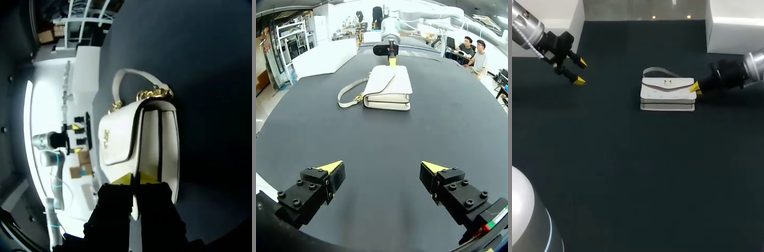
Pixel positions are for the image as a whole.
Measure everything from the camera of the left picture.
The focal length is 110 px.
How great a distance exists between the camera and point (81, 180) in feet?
8.28

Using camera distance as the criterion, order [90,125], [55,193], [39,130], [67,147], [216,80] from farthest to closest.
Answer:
[39,130] > [90,125] > [55,193] > [67,147] > [216,80]

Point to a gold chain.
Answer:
[154, 94]

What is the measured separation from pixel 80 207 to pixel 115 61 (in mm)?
3602

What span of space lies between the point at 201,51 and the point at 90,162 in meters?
2.85

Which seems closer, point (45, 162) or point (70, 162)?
point (45, 162)

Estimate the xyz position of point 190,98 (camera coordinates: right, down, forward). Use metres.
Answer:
(0.065, -0.029, 0.097)

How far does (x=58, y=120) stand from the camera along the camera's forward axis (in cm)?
244.6

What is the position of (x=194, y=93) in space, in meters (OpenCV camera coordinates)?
(0.067, -0.033, 0.092)

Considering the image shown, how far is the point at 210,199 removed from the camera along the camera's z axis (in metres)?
0.07

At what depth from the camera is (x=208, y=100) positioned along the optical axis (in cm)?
7.9

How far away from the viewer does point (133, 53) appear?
0.20 meters

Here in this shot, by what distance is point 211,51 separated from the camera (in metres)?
0.06

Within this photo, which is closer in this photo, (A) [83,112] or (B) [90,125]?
(B) [90,125]

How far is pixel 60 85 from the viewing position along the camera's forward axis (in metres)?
2.51

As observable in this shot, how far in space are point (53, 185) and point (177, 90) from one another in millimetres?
847

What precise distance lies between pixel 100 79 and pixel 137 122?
47.4 cm

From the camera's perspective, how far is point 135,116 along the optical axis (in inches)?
4.67
